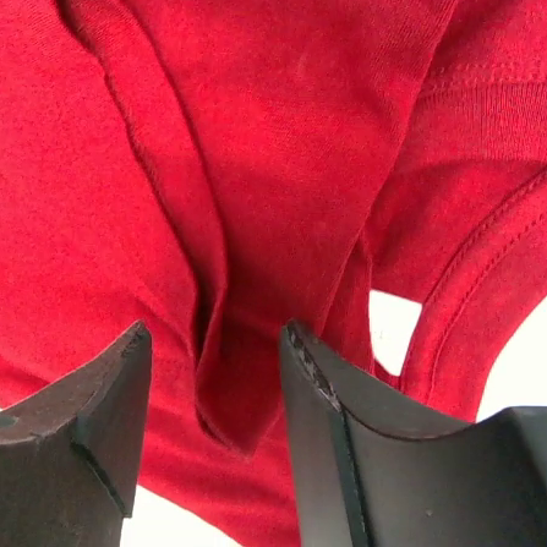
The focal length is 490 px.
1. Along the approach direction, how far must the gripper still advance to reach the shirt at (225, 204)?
about 3.0 cm
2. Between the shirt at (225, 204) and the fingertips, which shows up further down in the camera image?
the fingertips
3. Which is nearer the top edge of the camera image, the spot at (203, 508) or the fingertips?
the fingertips
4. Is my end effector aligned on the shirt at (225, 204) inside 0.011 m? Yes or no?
no
